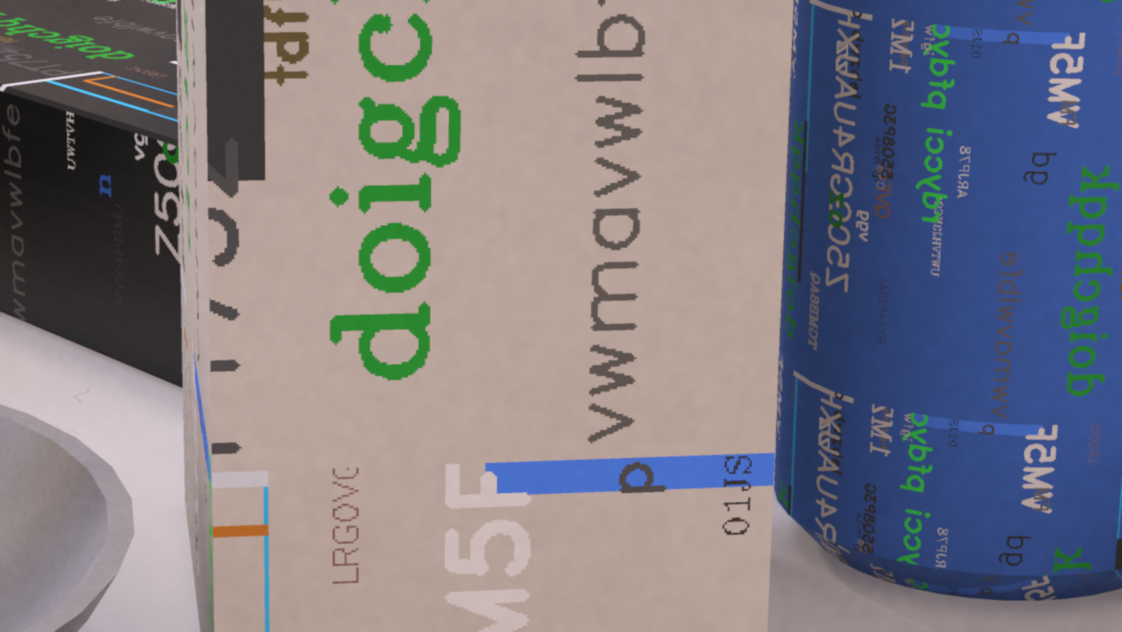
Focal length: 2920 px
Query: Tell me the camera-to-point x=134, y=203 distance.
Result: ~19.0 inches
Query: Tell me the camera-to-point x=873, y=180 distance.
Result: ~15.2 inches
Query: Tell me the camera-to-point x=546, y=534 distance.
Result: ~13.4 inches
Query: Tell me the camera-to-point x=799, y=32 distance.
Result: ~15.7 inches
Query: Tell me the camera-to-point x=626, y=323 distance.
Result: ~13.1 inches
